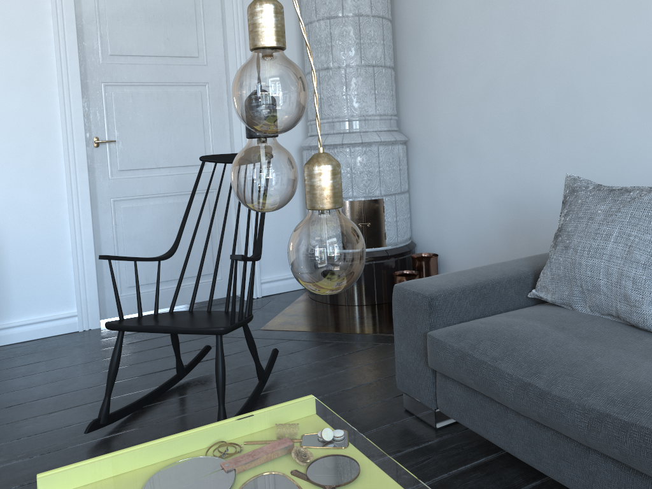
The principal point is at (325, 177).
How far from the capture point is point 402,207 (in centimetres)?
366

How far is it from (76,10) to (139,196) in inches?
46.7

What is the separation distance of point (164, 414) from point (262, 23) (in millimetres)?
2066

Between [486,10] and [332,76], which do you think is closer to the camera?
[486,10]

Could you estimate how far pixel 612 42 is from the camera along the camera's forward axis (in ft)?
8.13

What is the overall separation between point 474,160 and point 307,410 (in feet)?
27.6

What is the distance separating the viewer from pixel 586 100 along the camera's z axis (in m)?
2.61

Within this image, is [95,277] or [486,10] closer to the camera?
[486,10]

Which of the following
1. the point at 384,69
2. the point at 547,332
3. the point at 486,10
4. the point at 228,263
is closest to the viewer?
the point at 547,332

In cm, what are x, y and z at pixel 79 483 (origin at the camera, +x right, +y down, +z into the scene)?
(-362, 449, 824)

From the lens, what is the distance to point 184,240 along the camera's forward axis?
3.71 m

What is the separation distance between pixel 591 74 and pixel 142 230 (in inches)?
107

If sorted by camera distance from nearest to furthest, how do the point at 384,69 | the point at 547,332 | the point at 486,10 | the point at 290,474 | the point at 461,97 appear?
1. the point at 547,332
2. the point at 486,10
3. the point at 461,97
4. the point at 384,69
5. the point at 290,474

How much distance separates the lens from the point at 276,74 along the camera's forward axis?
0.51 metres

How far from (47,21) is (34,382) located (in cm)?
199

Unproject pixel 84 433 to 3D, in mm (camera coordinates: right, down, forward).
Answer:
(-894, 948, 2074)

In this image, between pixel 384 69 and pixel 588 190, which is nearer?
pixel 588 190

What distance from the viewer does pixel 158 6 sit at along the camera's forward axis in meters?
3.61

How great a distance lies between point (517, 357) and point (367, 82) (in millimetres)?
2249

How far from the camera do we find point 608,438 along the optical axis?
1.29 meters

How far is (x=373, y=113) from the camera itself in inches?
140

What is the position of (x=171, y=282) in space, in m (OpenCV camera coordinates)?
(-1.01, 0.69, 3.68)

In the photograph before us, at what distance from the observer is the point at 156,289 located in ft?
7.79
